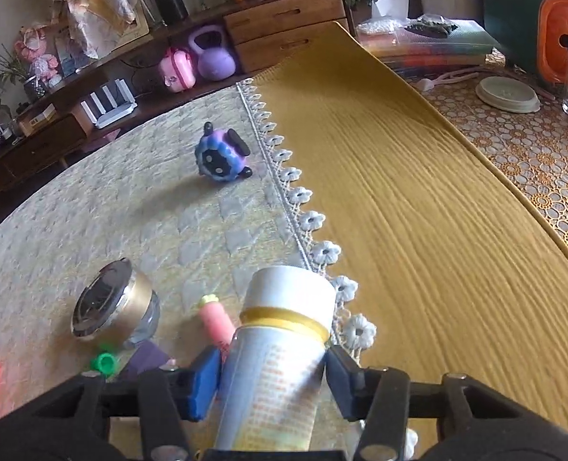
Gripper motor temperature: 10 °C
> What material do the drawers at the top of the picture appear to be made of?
The drawers appear to be made of wood.
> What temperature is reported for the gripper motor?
The reported gripper motor temperature is 10 °C.
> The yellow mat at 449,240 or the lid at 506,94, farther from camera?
The more distant is the lid.
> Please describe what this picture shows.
The picture shows a robot gripper around a white-capped cylindrical container above a light quilted cover with a flower-patterned lace edge, with several small objects nearby and wooden furniture in the background.
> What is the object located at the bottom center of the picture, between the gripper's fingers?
It is a pale cylindrical container with a white cap and a yellow band beneath the cap.
